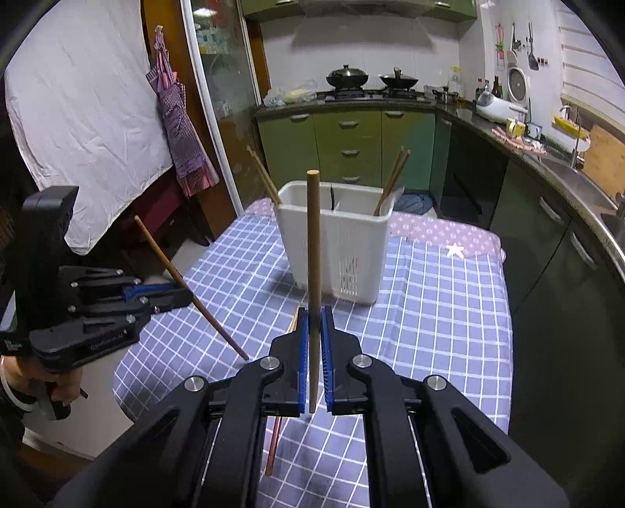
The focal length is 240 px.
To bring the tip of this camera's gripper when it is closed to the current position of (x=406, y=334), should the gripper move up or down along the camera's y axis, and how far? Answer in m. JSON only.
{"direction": "down", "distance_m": 0.069}

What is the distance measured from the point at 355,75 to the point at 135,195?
159.1 cm

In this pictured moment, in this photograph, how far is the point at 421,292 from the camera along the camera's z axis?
0.348 m

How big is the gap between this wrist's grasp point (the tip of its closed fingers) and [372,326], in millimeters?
217

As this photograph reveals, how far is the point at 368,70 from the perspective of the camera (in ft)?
5.026

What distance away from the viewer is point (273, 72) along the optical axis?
64.26 inches

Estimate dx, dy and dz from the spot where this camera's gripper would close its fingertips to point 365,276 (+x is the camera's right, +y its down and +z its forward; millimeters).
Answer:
(71, -12, 180)

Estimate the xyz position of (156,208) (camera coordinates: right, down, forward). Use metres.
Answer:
(-0.907, -0.296, 1.186)

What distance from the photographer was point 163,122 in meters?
0.992

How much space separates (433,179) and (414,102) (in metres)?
0.619

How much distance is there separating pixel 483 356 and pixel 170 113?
1429 millimetres

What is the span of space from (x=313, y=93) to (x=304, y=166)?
0.628 m

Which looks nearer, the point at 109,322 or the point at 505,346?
the point at 109,322

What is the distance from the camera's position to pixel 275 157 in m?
1.719

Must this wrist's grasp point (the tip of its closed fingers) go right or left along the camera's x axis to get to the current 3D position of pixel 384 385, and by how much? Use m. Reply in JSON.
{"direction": "right", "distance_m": 0.023}

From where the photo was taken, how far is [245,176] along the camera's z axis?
1468 millimetres

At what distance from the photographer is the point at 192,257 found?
5.425 feet

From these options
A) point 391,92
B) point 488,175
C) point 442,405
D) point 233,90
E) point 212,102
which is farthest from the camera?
point 391,92

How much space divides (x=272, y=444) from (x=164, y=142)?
1.414 meters

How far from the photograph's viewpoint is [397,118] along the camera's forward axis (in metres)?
1.375

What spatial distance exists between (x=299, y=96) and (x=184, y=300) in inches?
73.44

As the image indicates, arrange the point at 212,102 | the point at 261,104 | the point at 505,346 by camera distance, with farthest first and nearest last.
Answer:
1. the point at 261,104
2. the point at 212,102
3. the point at 505,346

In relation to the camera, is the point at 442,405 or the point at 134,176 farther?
the point at 134,176

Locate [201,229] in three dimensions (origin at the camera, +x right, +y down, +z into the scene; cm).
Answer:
(-80.5, -21.6, 164.5)

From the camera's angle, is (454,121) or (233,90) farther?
(233,90)

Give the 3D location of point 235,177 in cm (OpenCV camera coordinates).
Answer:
(-44.6, -47.9, 133.3)

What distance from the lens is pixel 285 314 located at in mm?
357
